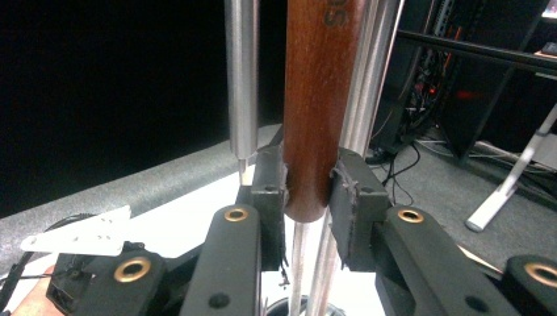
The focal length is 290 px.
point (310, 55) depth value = 7.0 cm.
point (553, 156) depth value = 128.7 cm.
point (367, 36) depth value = 12.3 cm.
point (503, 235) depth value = 128.7 cm.
